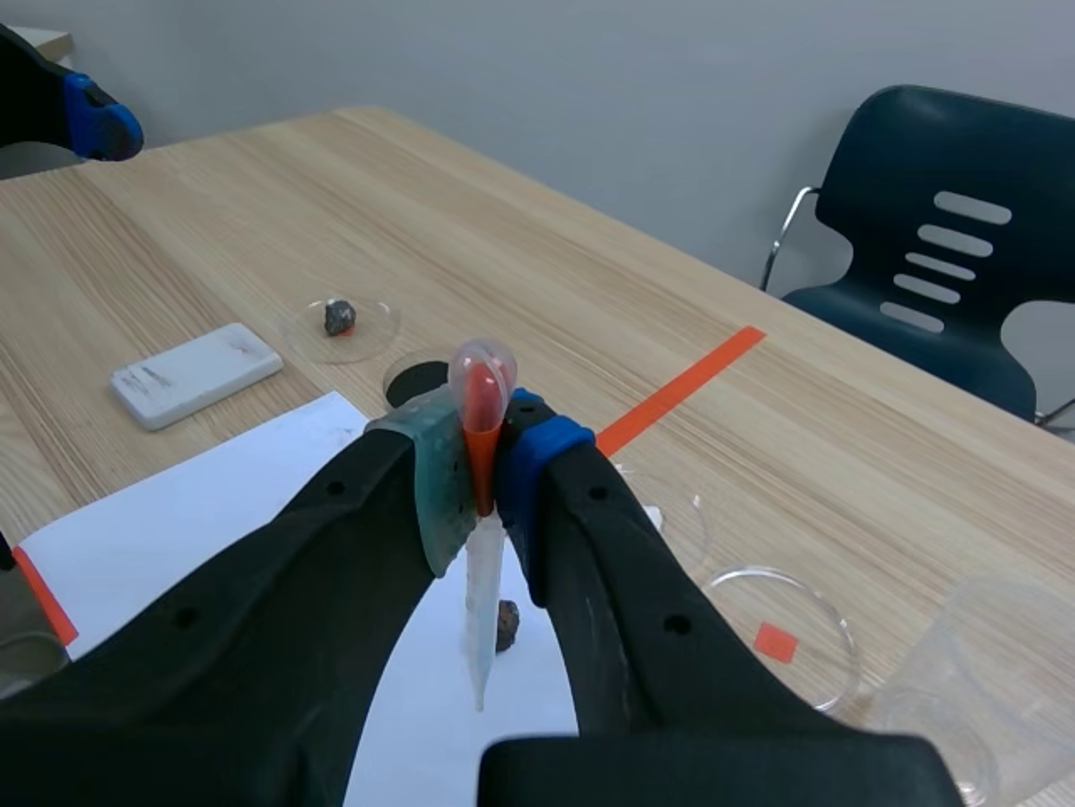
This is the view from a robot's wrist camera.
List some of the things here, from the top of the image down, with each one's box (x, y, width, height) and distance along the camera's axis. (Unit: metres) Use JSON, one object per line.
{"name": "dark green chair", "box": [763, 86, 312, 339], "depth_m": 1.011}
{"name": "clear petri dish", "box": [284, 291, 116, 74], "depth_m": 0.549}
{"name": "dark rock", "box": [324, 299, 32, 37], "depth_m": 0.522}
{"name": "white rectangular box", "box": [111, 323, 171, 107], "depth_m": 0.447}
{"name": "red tape strip", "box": [596, 326, 168, 131], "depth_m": 0.484}
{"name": "clear petri dish", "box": [383, 346, 71, 63], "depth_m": 0.500}
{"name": "white paper sheet", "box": [20, 393, 556, 414], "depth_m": 0.309}
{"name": "clear petri dish", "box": [616, 466, 96, 117], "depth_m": 0.426}
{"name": "red tape strip", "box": [13, 546, 66, 100], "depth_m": 0.331}
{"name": "clear petri dish", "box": [705, 565, 157, 148], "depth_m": 0.368}
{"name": "clear plastic cup", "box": [867, 580, 208, 227], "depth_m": 0.300}
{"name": "dark rock", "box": [496, 600, 23, 52], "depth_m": 0.341}
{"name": "red square", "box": [754, 622, 44, 42], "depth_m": 0.364}
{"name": "clear petri dish", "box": [867, 686, 134, 121], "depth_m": 0.271}

